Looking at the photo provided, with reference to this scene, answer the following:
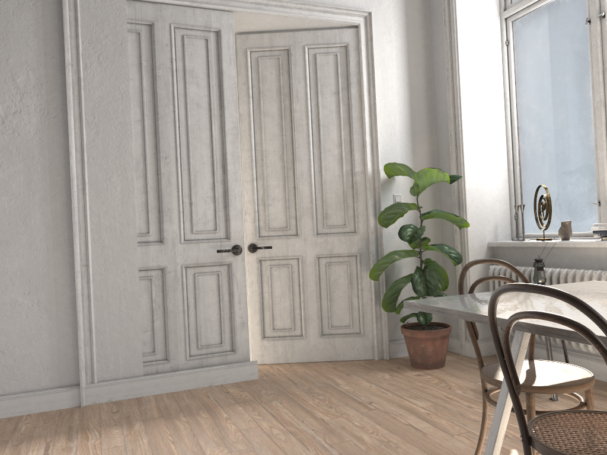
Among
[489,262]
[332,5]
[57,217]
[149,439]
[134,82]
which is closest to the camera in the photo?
[489,262]

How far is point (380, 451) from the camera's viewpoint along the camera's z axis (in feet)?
8.44

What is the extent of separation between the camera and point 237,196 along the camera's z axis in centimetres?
402

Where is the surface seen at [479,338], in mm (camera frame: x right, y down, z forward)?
(1457, 884, 4359)

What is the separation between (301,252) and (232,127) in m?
1.18

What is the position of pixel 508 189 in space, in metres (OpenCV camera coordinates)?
(1.76, -0.37, 4.51)

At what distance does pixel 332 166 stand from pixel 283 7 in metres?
1.32

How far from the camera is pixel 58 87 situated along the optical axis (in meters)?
3.55

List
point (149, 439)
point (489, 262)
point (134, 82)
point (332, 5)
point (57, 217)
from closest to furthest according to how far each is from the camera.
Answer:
point (489, 262)
point (149, 439)
point (57, 217)
point (134, 82)
point (332, 5)

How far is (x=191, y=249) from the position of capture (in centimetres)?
388

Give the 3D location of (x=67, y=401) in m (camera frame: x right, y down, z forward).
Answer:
(-1.57, 1.13, 3.50)

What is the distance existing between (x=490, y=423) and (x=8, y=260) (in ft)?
10.2

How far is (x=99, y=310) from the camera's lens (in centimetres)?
361

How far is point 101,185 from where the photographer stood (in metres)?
3.64

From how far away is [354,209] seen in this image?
4444mm

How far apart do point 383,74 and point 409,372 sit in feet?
8.10

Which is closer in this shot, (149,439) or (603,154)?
(149,439)

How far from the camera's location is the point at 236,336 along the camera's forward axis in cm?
398

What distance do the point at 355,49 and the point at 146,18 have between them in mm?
1702

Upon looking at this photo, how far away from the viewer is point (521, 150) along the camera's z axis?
14.5 ft

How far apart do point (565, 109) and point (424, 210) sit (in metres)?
1.34

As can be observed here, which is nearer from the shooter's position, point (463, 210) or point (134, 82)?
point (134, 82)

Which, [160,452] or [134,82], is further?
[134,82]
